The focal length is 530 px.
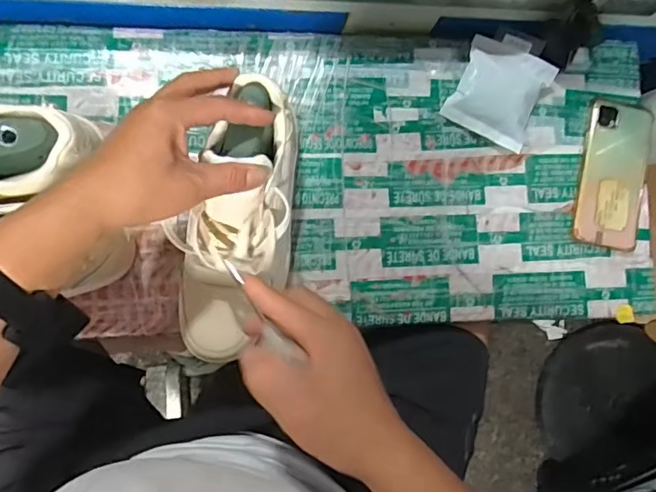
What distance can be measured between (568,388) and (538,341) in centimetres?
13.1

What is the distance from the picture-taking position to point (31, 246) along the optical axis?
1.090 feet

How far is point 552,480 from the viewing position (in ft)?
4.161

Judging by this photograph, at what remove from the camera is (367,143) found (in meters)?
0.580

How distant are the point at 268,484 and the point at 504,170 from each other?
40.9 cm

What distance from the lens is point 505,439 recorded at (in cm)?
130.3

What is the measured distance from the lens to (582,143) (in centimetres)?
60.9

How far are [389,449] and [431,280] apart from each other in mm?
263

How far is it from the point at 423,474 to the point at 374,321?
0.762ft

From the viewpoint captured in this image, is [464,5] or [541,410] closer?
[464,5]

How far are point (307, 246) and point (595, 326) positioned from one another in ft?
3.405

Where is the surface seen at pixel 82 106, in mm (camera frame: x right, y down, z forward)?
(-250, -142, 544)

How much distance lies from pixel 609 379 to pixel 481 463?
14.76 inches

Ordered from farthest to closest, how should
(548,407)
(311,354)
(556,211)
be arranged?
(548,407) → (556,211) → (311,354)

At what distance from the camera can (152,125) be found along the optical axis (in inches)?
14.93

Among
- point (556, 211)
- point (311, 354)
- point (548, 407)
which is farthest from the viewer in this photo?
point (548, 407)

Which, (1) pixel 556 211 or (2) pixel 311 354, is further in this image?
(1) pixel 556 211

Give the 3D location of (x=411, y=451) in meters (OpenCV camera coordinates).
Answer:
(0.055, 0.135, 0.349)

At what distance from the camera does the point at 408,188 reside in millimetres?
580

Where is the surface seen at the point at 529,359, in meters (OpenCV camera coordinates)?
(0.505, 0.283, 1.335)

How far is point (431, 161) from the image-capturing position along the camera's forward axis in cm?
58.8

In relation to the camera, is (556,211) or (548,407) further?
(548,407)

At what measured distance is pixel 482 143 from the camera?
597mm
